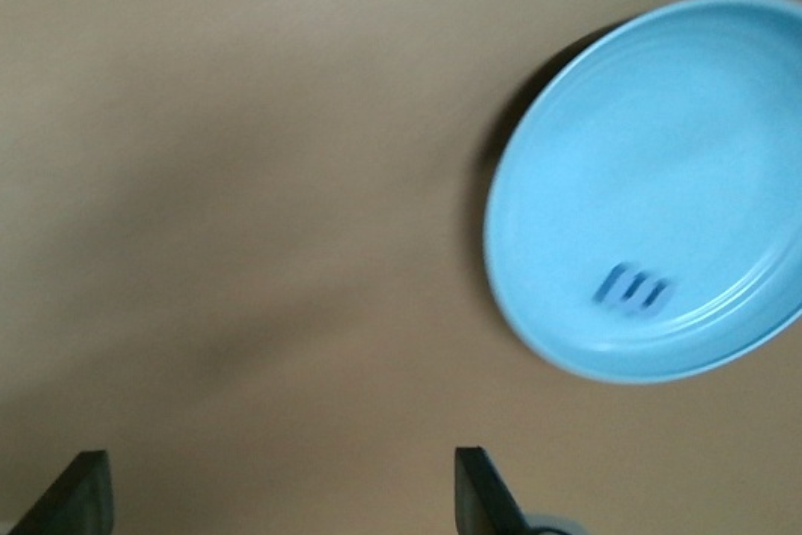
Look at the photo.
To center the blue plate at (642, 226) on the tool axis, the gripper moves 7.2 inches to the right and 2.1 inches up.
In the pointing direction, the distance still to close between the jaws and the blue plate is 5.9 inches.
